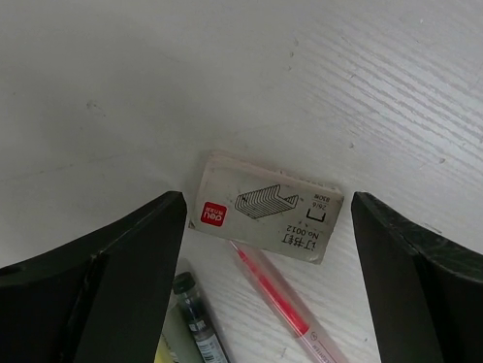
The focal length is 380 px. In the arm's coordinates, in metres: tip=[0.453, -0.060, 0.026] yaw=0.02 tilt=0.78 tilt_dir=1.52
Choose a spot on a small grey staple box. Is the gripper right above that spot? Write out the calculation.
Small grey staple box: pixel (268, 219)
Going straight down, the gripper lands at: (267, 200)
Offset right in the image ≈ 0.001 m
Offset up in the image ≈ -0.006 m
Image right, in the arm's axes = (cos(yaw), sin(yaw)) = (cos(0.02), sin(0.02)) = (1.000, 0.020)
Image up, in the arm's axes = (-sin(yaw), cos(yaw)) = (-0.020, 1.000)
Move = offset right × image right + offset up × image up = 0.001 × (1.000, 0.020) + (-0.006) × (-0.020, 1.000) = (0.001, -0.006) m
New position = tip + move = (0.453, -0.060) + (0.001, -0.006) = (0.454, -0.066) m
Length of the move = √(0.001² + (-0.006)²) = 0.006 m
Lined up (within 0.02 m)? 0.006 < 0.02, so yes
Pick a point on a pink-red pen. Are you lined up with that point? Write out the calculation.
Pink-red pen: pixel (281, 297)
Going straight down, the gripper lands at: (267, 200)
Offset right in the image ≈ 0.006 m
Offset up in the image ≈ -0.045 m
Image right, in the arm's axes = (cos(yaw), sin(yaw)) = (cos(0.02), sin(0.02)) = (1.000, 0.020)
Image up, in the arm's axes = (-sin(yaw), cos(yaw)) = (-0.020, 1.000)
Move = offset right × image right + offset up × image up = 0.006 × (1.000, 0.020) + (-0.045) × (-0.020, 1.000) = (0.007, -0.045) m
New position = tip + move = (0.453, -0.060) + (0.007, -0.045) = (0.460, -0.105) m
Length of the move = √(0.007² + (-0.045)²) = 0.046 m
Lined up (within 0.02 m)? 0.046 ≥ 0.02, so no
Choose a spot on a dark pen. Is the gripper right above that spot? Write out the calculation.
Dark pen: pixel (200, 320)
Going straight down, the gripper lands at: (267, 200)
Offset right in the image ≈ -0.028 m
Offset up in the image ≈ -0.051 m
Image right, in the arm's axes = (cos(yaw), sin(yaw)) = (cos(0.02), sin(0.02)) = (1.000, 0.020)
Image up, in the arm's axes = (-sin(yaw), cos(yaw)) = (-0.020, 1.000)
Move = offset right × image right + offset up × image up = -0.028 × (1.000, 0.020) + (-0.051) × (-0.020, 1.000) = (-0.027, -0.052) m
New position = tip + move = (0.453, -0.060) + (-0.027, -0.052) = (0.426, -0.112) m
Length of the move = √((-0.027)² + (-0.052)²) = 0.059 m
Lined up (within 0.02 m)? 0.059 ≥ 0.02, so no
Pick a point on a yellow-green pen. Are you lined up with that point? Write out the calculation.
Yellow-green pen: pixel (168, 362)
Going straight down, the gripper lands at: (267, 200)
Offset right in the image ≈ -0.042 m
Offset up in the image ≈ -0.071 m
Image right, in the arm's axes = (cos(yaw), sin(yaw)) = (cos(0.02), sin(0.02)) = (1.000, 0.020)
Image up, in the arm's axes = (-sin(yaw), cos(yaw)) = (-0.020, 1.000)
Move = offset right × image right + offset up × image up = -0.042 × (1.000, 0.020) + (-0.071) × (-0.020, 1.000) = (-0.041, -0.072) m
New position = tip + move = (0.453, -0.060) + (-0.041, -0.072) = (0.412, -0.132) m
Length of the move = √((-0.041)² + (-0.072)²) = 0.083 m
Lined up (within 0.02 m)? 0.083 ≥ 0.02, so no
